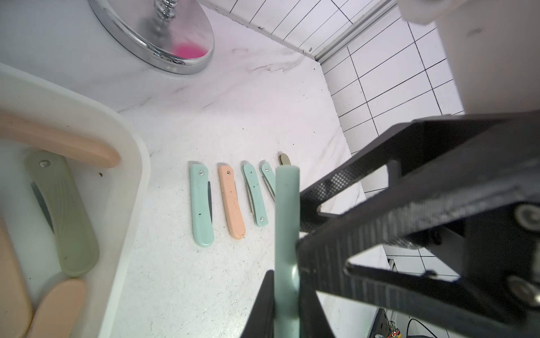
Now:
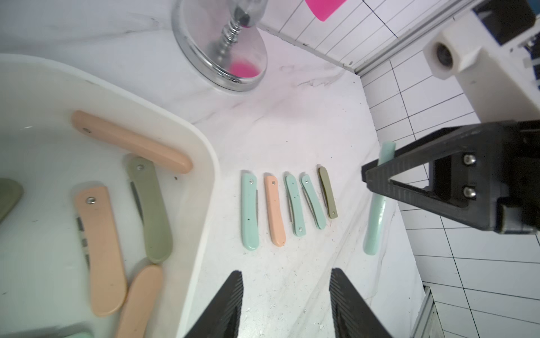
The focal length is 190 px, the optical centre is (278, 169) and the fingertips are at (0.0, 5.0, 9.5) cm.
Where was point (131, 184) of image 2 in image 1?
[32, 186]
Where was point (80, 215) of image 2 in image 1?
out of view
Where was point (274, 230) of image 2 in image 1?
[231, 222]
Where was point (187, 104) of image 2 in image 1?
[113, 87]
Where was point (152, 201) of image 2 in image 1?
[64, 204]
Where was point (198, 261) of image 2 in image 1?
[119, 276]
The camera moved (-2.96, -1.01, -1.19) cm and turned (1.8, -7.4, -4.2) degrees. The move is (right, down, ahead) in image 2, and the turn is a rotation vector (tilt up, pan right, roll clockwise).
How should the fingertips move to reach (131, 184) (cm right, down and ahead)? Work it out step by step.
In image 1: (32, 186)
Lens distortion: small
Without the rotation = (32, 186) rotated by (-1.8, 7.4, 4.2) degrees = (88, 174)
Parallax in x = 88 − 131 = -43 px
Pixels from centre = 88 − 278 = -190 px
Depth = (focal length × move right − pixels from centre × move ahead) ÷ parallax = (190 × (-2.96) − (-190) × (-1.19)) ÷ (-43) = (-562.4 − 226.1) ÷ (-43) = -788.5 ÷ (-43) = 18.3 cm
Right of the camera = (x − centre x) × depth ÷ focal length = (131 − 278) × 18.3 ÷ 190 = -14.2 cm
Down from the camera = (y − centre y) × depth ÷ focal length = (184 − 169) × 18.3 ÷ 190 = 1.4 cm
From the fingertips = (right, down, depth) − fingertips = (-14.2, 1.4, 18.3) − (0.0, 5.0, 9.5) = (-14.2, -3.6, 8.8) cm
Between the fingers? no
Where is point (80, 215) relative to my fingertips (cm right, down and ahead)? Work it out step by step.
In image 1: out of view, so can't triangulate
Depth by eye ≈ 15.4 cm
Right of the camera ≈ -16.2 cm
Down from the camera ≈ 3.5 cm
From the fingertips = (right, down, depth) − fingertips = (-16.2, 3.5, 15.4) − (0.0, 5.0, 9.5) = (-16.2, -1.5, 5.9) cm
Between the fingers? no
